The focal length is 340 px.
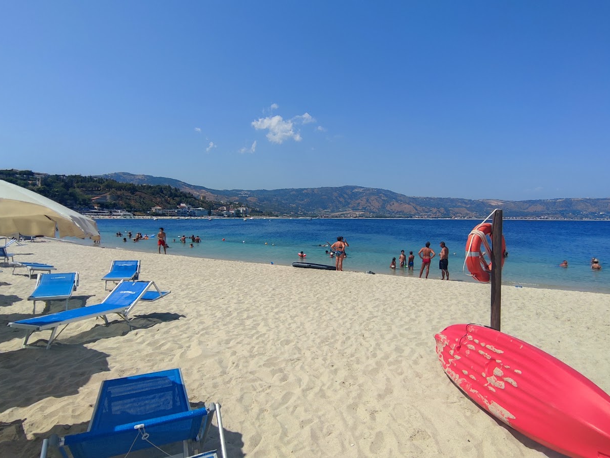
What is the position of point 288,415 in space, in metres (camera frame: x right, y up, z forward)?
(-0.14, -1.83, 3.37)

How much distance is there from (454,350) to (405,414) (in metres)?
1.05

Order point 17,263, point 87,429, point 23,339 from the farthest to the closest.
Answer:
point 17,263, point 23,339, point 87,429

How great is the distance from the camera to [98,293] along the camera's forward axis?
8.31 meters

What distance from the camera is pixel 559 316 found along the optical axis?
683 cm

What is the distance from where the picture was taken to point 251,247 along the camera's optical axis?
28.9m

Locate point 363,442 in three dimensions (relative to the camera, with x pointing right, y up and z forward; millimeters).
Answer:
(528, -1886, 2993)

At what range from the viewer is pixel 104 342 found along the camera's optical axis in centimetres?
506

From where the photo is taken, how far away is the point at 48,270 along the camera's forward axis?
415 inches

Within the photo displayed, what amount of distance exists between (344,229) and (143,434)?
6517 cm

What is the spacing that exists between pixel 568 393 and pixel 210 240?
34349 millimetres

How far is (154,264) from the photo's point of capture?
558 inches

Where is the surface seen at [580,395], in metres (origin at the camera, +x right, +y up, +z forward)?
(2.32, -1.40, 2.71)

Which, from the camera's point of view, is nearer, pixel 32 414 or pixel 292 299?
pixel 32 414

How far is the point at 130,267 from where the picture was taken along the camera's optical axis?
28.0 ft

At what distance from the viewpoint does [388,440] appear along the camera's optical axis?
3.02 meters

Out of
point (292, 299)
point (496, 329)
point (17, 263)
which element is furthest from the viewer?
point (17, 263)

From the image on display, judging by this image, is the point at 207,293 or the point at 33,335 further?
the point at 207,293

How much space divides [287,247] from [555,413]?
88.1 ft

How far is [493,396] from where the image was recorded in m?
3.21

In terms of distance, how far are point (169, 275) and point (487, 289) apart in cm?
962

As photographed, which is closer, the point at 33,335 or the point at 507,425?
the point at 507,425

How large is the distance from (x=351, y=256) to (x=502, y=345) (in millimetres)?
19166
